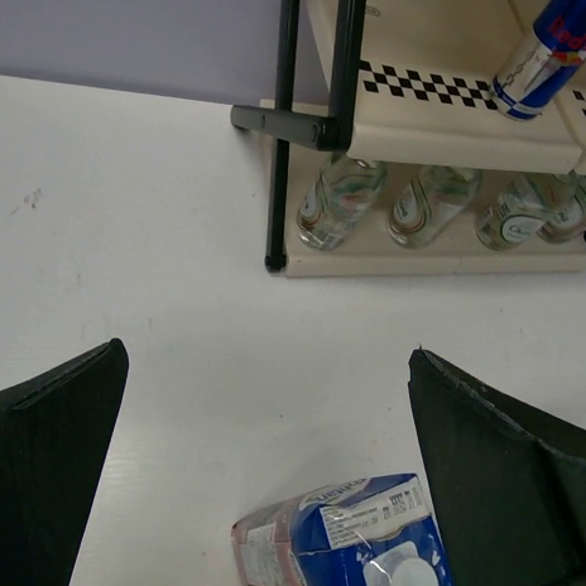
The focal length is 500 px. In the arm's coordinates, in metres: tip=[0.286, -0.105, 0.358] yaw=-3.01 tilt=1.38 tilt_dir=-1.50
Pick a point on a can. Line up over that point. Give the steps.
Can: pixel (575, 20)
Spot straight below the gripper: (167, 492)
Offset right in the picture ~ 0.232 m
Offset up in the picture ~ 0.300 m
Picture right, in the arm's axes = (cos(yaw), sin(yaw)) = (cos(-3.01), sin(-3.01)) = (-0.991, -0.131)
Picture up, in the arm's axes = (-sin(yaw), cos(yaw)) = (0.131, -0.991)
Move = offset right * picture right + offset up * picture up = 0.232 * (-0.991, -0.131) + 0.300 * (0.131, -0.991) = (-0.191, -0.328) m
New position = tip + move = (0.286, -0.105) + (-0.191, -0.328) = (0.095, -0.433) m
Distance to move = sqrt((-0.191)**2 + (-0.328)**2) = 0.380 m
Lined up already (within 0.02 m)? 0.380 >= 0.02, so no
